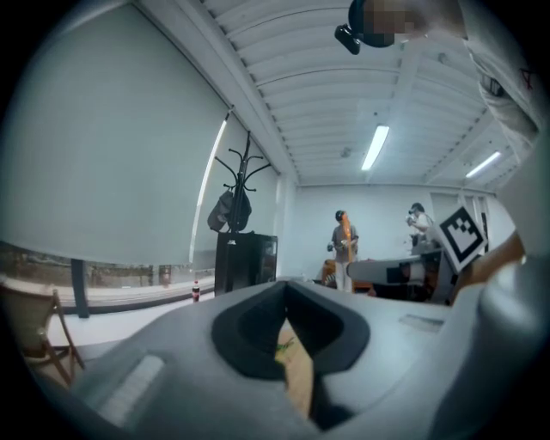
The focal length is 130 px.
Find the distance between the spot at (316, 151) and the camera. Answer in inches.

96.1 in.

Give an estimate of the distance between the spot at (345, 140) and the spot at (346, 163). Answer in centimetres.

77.1 cm.

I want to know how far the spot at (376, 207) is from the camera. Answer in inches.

113.1 in.

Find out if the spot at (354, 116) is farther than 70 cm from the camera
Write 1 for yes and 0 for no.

1

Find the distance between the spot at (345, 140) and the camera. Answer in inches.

79.6 in.

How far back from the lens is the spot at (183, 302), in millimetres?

829 mm.

